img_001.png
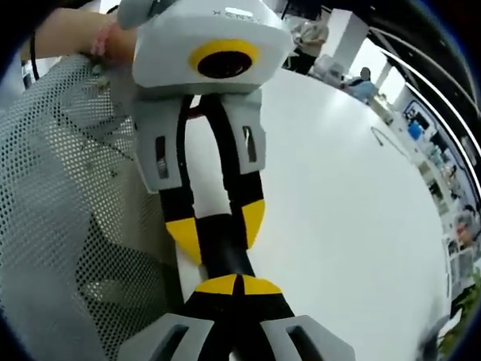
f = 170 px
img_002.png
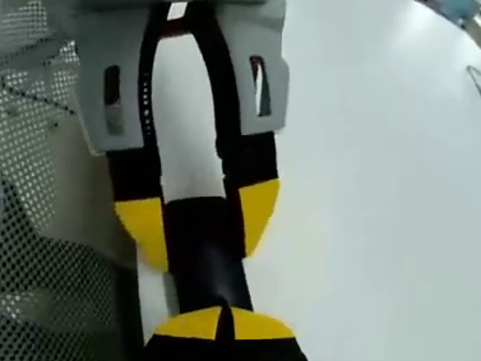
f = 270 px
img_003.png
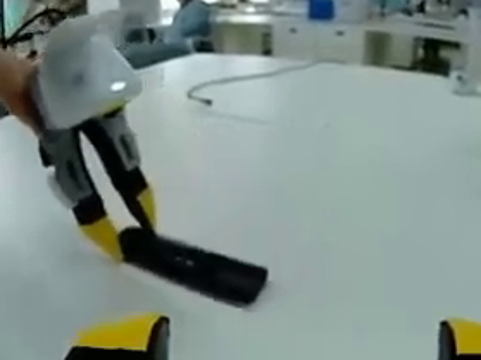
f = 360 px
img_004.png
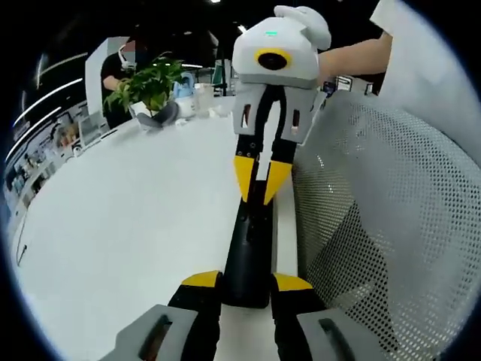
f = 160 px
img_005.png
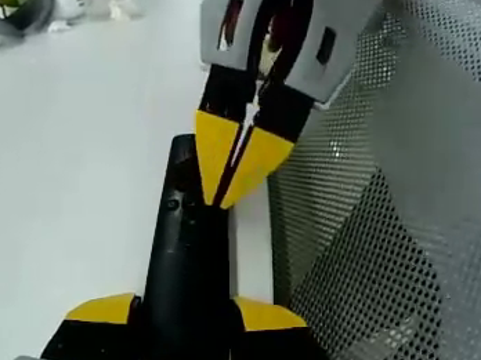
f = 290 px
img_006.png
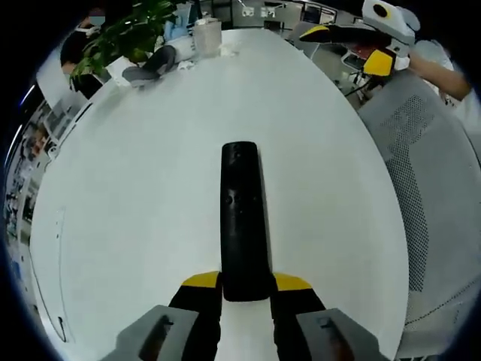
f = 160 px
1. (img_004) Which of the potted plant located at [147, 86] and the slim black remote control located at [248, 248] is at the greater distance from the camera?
That's the potted plant.
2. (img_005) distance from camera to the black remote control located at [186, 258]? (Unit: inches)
5.2 inches.
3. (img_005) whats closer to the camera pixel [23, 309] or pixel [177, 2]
I'd say pixel [23, 309].
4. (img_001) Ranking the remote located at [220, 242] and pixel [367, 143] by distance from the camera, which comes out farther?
Pixel [367, 143] is the farther one.
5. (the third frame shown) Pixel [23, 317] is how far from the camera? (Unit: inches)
Pixel [23, 317] sits about 10.1 inches away.
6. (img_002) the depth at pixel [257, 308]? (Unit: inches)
5.3 inches, roughly.
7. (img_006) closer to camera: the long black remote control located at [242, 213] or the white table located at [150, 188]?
The long black remote control, by the look of it.
